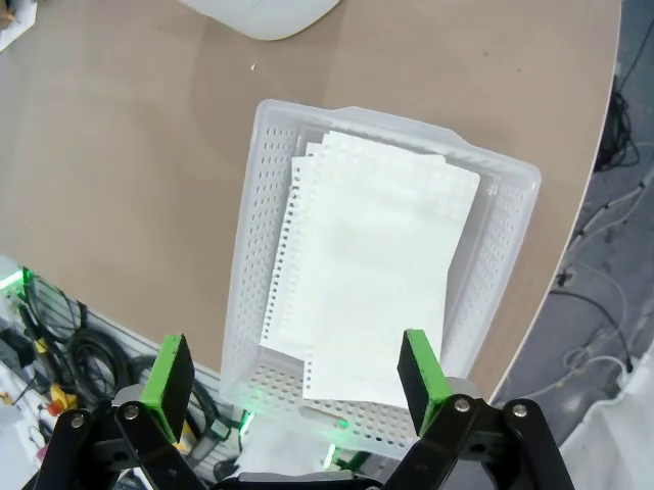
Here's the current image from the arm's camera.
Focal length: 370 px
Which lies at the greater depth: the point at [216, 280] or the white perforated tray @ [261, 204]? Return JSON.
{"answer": "point at [216, 280]"}
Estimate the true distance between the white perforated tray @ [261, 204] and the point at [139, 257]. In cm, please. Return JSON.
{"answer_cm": 21.5}
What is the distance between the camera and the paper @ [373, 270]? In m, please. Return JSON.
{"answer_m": 0.351}
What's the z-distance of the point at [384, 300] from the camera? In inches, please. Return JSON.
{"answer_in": 14.0}
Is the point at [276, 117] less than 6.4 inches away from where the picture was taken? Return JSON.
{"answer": false}
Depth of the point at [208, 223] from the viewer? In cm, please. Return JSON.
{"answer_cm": 38.3}
